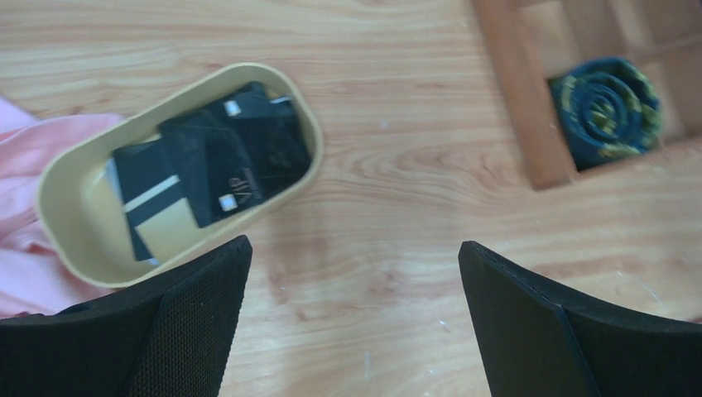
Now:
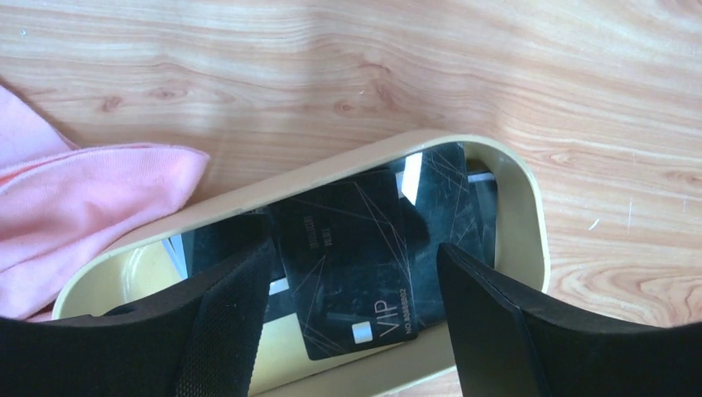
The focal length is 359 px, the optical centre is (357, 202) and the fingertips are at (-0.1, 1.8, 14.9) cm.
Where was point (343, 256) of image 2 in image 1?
[205, 153]
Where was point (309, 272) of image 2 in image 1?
[187, 167]
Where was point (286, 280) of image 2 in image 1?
[177, 176]
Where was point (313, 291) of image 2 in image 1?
[191, 179]
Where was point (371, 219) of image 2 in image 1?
[216, 129]
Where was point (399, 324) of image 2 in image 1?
[251, 193]
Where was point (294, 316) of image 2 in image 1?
[185, 199]
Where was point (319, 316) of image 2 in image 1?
[198, 195]
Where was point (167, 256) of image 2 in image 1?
[110, 184]
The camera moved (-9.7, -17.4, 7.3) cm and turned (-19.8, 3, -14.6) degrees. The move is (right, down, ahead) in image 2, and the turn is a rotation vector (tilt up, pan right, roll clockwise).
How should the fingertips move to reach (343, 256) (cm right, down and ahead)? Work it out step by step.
In image 1: (205, 153)
Lens distortion: small
Without the rotation = (205, 153) rotated by (19.8, -3, 14.6) degrees = (197, -36)
Parallax in y = -36 - 256 = -292 px
Pixels from centre = -36 - 202 = -238 px
Depth = (focal length * move down - pixels from centre * move ahead) / parallax = (359 * (-17.4) - (-238) * 7.3) / (-292) = (-6246.6 - (-1737.4)) / (-292) = -4509.2 / (-292) = 15.4 cm
Right of the camera = (x - centre x) * depth / focal length = (343 - 357) * 15.4 / 359 = -0.6 cm
Down from the camera = (y - centre y) * depth / focal length = (256 - 202) * 15.4 / 359 = 2.3 cm
From the fingertips = (right, down, depth) - fingertips = (-0.6, 2.3, 15.4) - (-0.1, 1.8, 14.9) = (-0.5, 0.5, 0.5) cm
Is that point where the fingertips would close? yes
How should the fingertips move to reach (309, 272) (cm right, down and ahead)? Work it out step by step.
In image 1: (187, 167)
Lens distortion: small
Without the rotation = (187, 167) rotated by (19.8, -3, 14.6) degrees = (174, -24)
Parallax in y = -24 - 272 = -296 px
Pixels from centre = -24 - 202 = -226 px
Depth = (focal length * move down - pixels from centre * move ahead) / parallax = (359 * (-17.4) - (-226) * 7.3) / (-296) = (-6246.6 - (-1649.8)) / (-296) = -4596.8 / (-296) = 15.5 cm
Right of the camera = (x - centre x) * depth / focal length = (309 - 357) * 15.5 / 359 = -2.1 cm
Down from the camera = (y - centre y) * depth / focal length = (272 - 202) * 15.5 / 359 = 3.0 cm
From the fingertips = (right, down, depth) - fingertips = (-2.1, 3.0, 15.5) - (-0.1, 1.8, 14.9) = (-2.0, 1.2, 0.6) cm
Is that point where the fingertips would close? maybe
